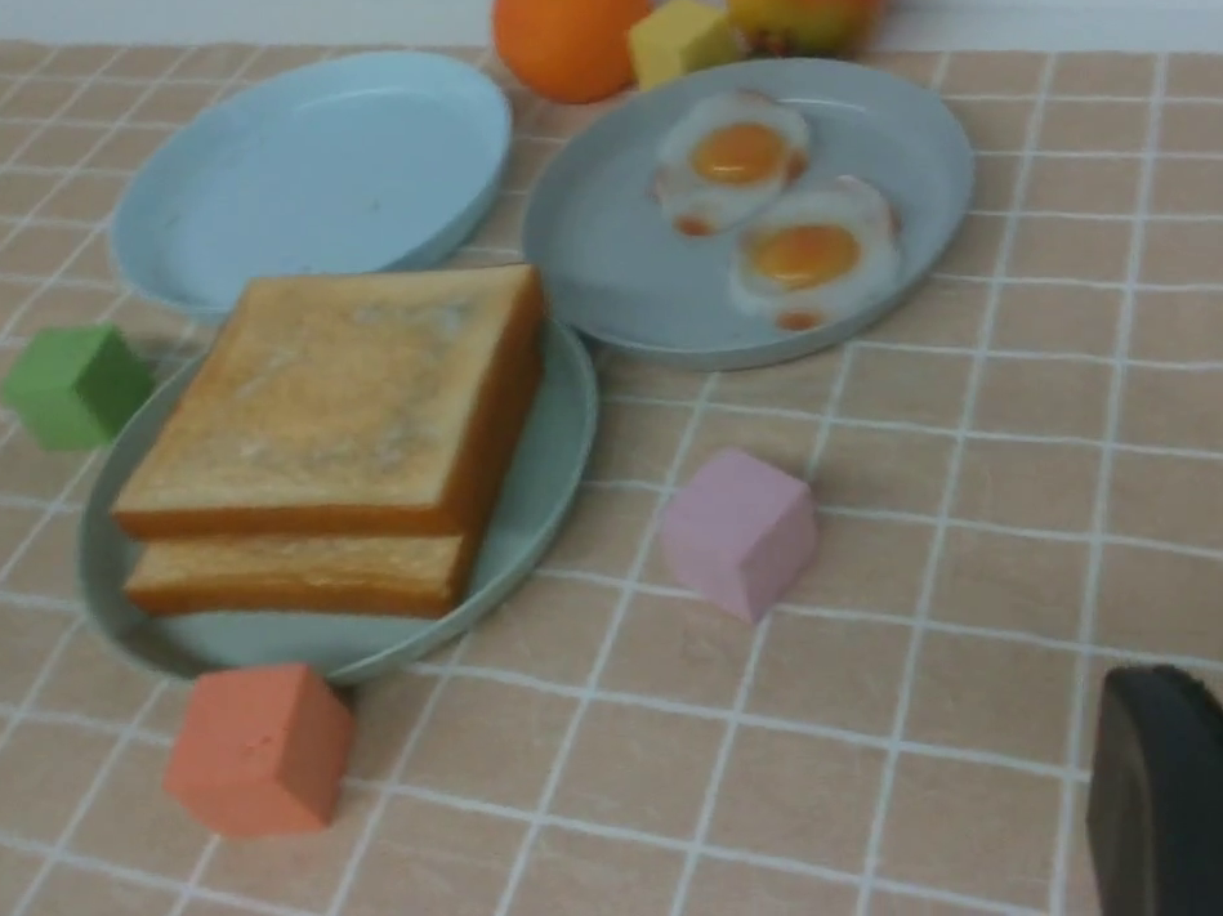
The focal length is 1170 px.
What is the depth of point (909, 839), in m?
0.315
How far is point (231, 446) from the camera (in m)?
0.398
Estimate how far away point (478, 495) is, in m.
0.396
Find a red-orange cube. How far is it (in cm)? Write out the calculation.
Position in the image: (263, 744)
Edges: (236, 836), (287, 665)
Apparent span = √((287 - 236)² + (836 - 665)²) = 178 px
Actual span ≈ 5.3 cm
Depth = focal length · actual span / apparent span = 1170 · 5.3 / 178 = 34.8 cm
